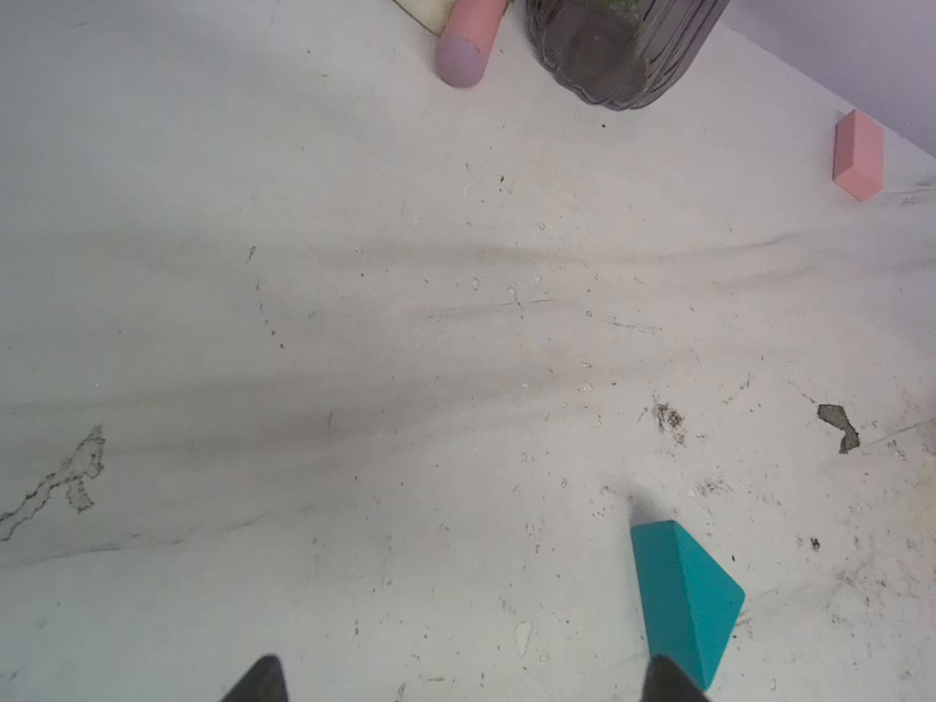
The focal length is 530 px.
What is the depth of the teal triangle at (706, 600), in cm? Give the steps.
Physical size ≈ 3.9 cm
Edge pixels: (643, 611), (744, 595)
Apparent size = √((744 - 643)² + (611 - 595)²) = 102 px
Depth = focal length × physical size / apparent size = 530 × 3.9 / 102 = 20.3 cm
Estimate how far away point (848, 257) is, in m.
0.36
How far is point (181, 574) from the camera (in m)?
0.17
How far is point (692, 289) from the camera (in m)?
0.30
